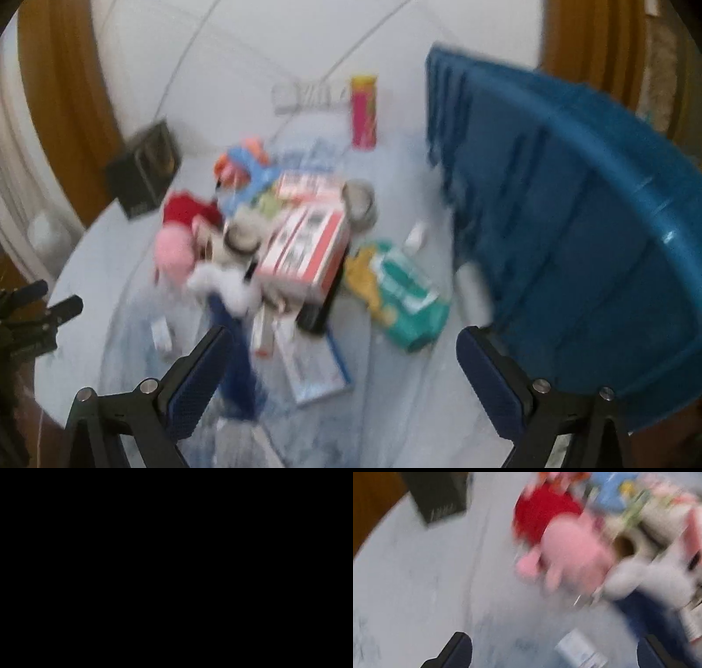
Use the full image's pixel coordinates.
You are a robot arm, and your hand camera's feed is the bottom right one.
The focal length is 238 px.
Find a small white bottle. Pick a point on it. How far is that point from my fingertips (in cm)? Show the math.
Where the fingertips would meet: pixel (551, 633), depth ≈ 13.1 cm
Small white bottle: pixel (582, 656), depth ≈ 26.3 cm
Ahead = object depth - fingertip depth = 26.3 - 13.1 = 13.2 cm
Right of the fingertips ≈ 3.6 cm
Down from the fingertips ≈ 6.4 cm
Straight-line distance = √(ahead² + right² + down²) = √(13.2² + 3.6² + 6.4²) = 15.1 cm
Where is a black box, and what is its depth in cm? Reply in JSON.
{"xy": [437, 473], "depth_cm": 42.6}
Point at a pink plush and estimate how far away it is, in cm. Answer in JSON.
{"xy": [572, 550], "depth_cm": 27.3}
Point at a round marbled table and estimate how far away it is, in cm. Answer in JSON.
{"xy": [407, 619], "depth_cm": 34.7}
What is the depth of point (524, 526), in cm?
36.8
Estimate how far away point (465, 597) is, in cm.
36.6
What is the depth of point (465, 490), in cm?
54.9
